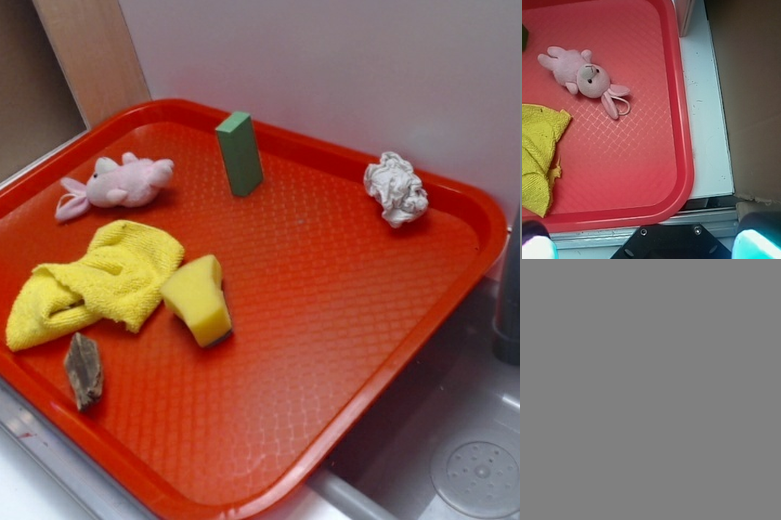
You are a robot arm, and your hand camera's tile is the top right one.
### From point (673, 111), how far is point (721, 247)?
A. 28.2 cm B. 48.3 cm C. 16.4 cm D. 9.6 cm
C

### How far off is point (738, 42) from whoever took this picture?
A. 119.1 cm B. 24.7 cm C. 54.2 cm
B

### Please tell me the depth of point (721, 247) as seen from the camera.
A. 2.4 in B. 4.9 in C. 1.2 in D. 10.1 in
D

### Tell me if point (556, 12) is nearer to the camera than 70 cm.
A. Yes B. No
A

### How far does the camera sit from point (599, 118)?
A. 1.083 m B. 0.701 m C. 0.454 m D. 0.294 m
D

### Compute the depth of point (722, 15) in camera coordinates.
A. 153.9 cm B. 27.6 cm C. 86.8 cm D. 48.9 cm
B

